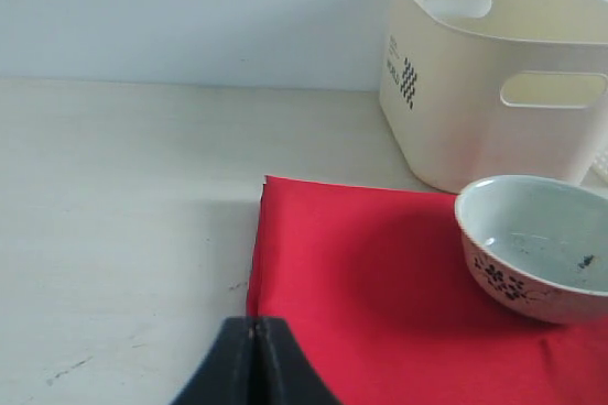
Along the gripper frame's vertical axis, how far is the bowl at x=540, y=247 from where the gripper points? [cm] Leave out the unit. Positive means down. 8.2
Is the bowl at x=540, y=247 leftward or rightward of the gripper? right
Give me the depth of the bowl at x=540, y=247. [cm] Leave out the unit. 37.4
